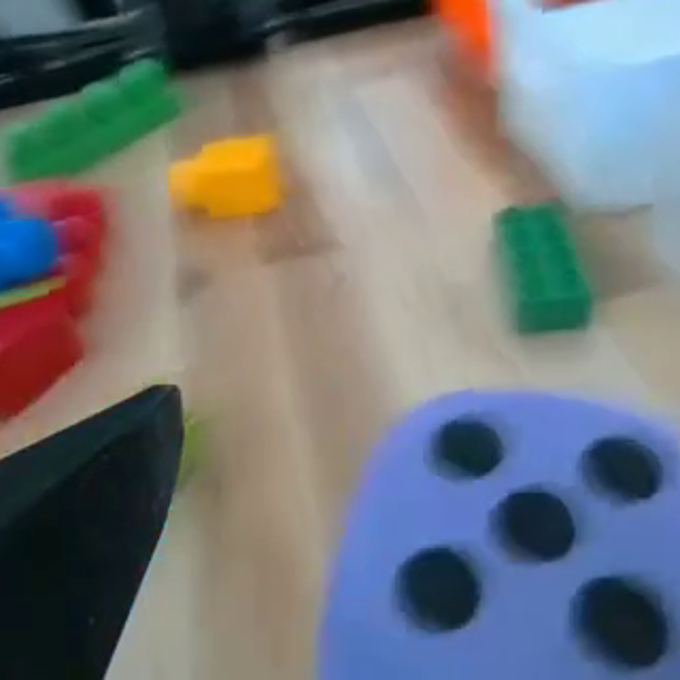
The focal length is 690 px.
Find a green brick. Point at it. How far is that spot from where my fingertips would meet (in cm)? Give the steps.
Where the fingertips would meet: at (440, 417), depth ≈ 10.9 cm
Green brick: at (549, 287), depth ≈ 28.2 cm
Ahead = object depth - fingertip depth = 28.2 - 10.9 = 17.3 cm
Right of the fingertips ≈ 6.1 cm
Down from the fingertips ≈ -2.3 cm
Straight-line distance = √(ahead² + right² + down²) = √(17.3² + 6.1² + (-2.3)²) = 18.5 cm
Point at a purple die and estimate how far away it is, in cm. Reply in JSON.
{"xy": [534, 566], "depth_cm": 13.6}
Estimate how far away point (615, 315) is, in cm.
29.1
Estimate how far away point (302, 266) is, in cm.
34.3
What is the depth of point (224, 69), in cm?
54.8
